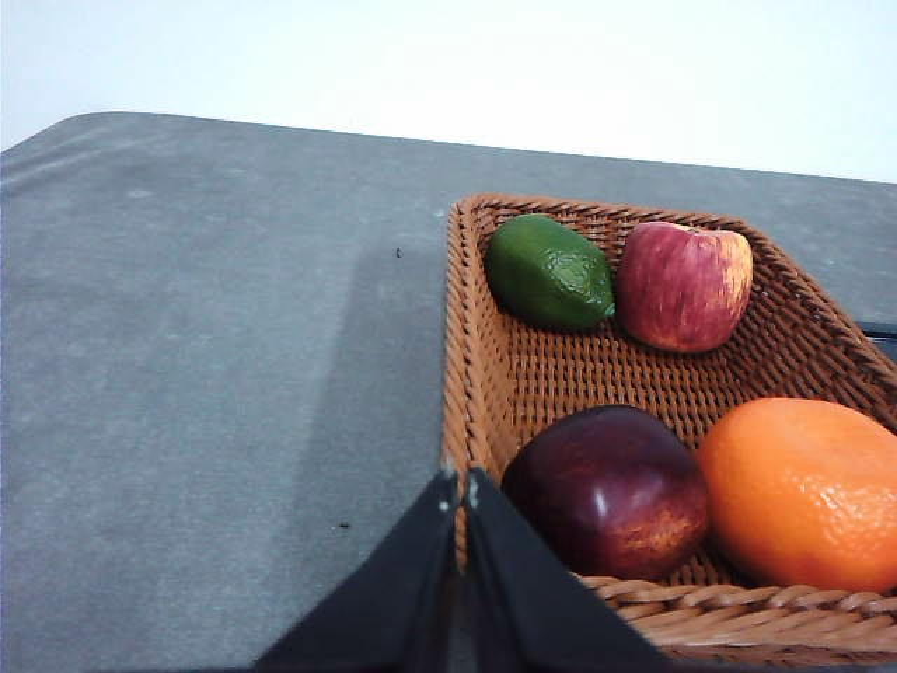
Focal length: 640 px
Prompt: How much is the width of the green fruit in metres?
Response: 0.080 meters.

Prompt: Give the depth of the green fruit relative to the camera. Measure in metres.
Response: 0.348 meters.

